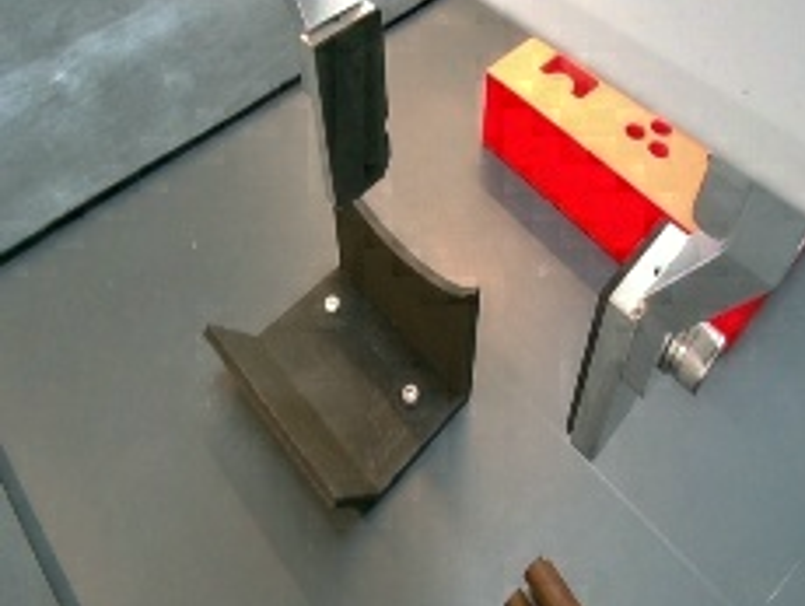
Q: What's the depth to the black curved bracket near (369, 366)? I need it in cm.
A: approx. 34 centimetres
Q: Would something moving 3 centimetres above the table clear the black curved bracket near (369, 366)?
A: no
